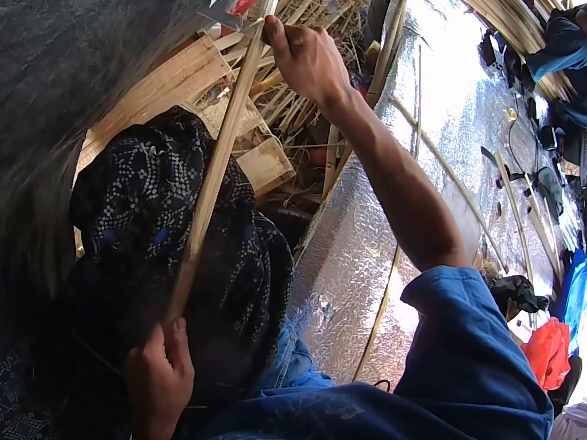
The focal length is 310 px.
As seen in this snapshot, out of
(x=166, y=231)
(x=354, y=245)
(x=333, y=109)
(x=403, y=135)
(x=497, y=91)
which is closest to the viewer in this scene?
(x=166, y=231)

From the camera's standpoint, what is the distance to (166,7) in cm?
21.5

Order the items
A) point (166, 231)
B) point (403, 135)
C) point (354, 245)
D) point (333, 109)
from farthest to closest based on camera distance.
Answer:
point (403, 135), point (354, 245), point (333, 109), point (166, 231)

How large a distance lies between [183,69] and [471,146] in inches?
30.73

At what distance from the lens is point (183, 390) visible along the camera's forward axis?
0.864 feet

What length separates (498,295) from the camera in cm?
72.9

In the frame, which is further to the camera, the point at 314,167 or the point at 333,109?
the point at 314,167

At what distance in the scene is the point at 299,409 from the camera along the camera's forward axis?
10.38 inches

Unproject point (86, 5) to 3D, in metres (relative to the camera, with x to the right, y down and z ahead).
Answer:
(-0.113, -0.127, 0.116)

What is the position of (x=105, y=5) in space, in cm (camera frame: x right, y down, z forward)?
(-11.1, -13.8, 13.3)

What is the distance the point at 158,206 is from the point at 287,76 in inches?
7.70

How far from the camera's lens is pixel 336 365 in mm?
561

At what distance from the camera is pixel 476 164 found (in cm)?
77.0

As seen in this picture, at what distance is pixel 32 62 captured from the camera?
101 millimetres

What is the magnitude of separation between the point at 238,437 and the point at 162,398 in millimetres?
86

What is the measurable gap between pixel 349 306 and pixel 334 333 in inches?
2.29

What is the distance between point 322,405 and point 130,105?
1.885 ft

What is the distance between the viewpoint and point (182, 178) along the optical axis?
0.865ft

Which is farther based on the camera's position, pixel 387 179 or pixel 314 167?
pixel 314 167

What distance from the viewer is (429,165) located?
689 mm

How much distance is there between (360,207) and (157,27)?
1.608ft

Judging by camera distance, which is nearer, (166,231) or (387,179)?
(166,231)

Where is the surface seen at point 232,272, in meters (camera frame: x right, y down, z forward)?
(-0.057, 0.050, 0.286)
